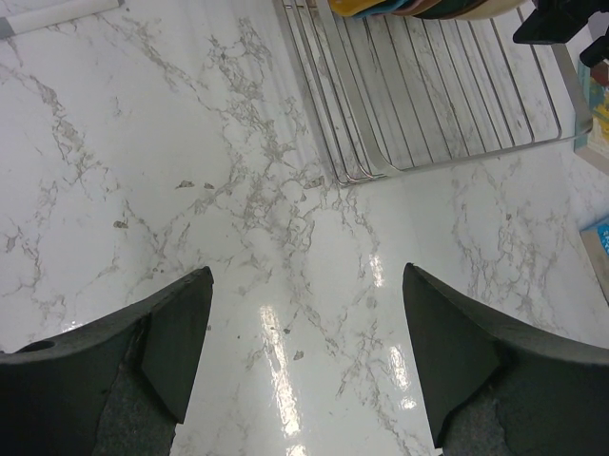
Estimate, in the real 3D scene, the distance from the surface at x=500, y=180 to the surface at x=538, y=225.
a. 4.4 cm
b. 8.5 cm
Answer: b.
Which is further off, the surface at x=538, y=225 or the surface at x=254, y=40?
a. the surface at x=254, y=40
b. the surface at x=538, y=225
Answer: b.
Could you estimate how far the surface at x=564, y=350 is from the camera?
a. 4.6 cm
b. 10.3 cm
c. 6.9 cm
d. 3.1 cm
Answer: c.
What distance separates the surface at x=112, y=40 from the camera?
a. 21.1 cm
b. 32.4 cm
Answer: b.
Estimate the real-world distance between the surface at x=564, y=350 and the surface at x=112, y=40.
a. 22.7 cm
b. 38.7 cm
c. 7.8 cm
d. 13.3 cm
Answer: b.
